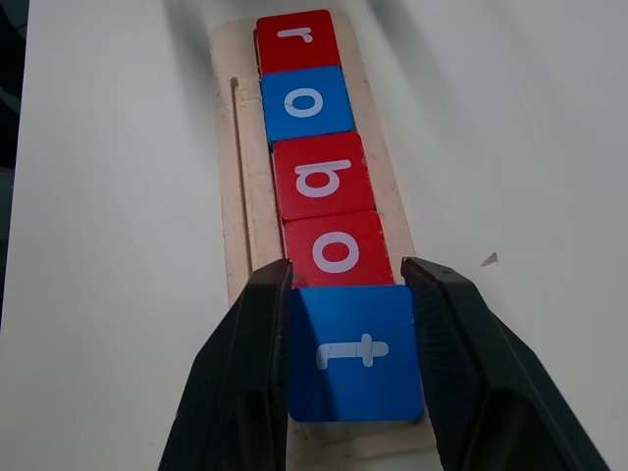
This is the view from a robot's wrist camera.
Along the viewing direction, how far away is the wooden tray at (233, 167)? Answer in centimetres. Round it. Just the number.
13
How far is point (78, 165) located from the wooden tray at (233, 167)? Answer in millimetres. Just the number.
59
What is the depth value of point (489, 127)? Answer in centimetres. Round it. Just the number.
13
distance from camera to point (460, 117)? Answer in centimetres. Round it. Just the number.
14
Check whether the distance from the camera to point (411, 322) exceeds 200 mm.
No.
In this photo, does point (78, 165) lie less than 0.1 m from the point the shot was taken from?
No.
